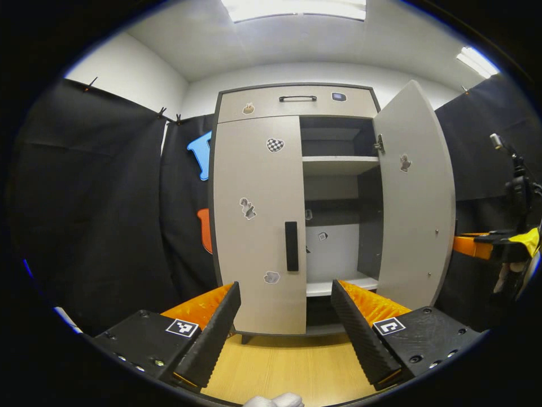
Depth estimate for point [358, 204], please. No need to be exact. Don't use digits.
=> six hundred eighty-one millimetres
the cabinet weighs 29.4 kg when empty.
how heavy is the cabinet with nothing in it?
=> 29.4 kg
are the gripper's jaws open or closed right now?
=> they're open
How far does the camera sit from the shoe cabinet at pixel [291, 107]? No need to be exact. Don't use digits.
=> four hundred fifty-four millimetres
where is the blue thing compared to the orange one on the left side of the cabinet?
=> above the orange one
Which one is closer up, point [267, 144] or point [377, 302]?
=> point [377, 302]
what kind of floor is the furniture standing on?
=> it's standing on a light wood-look floor.
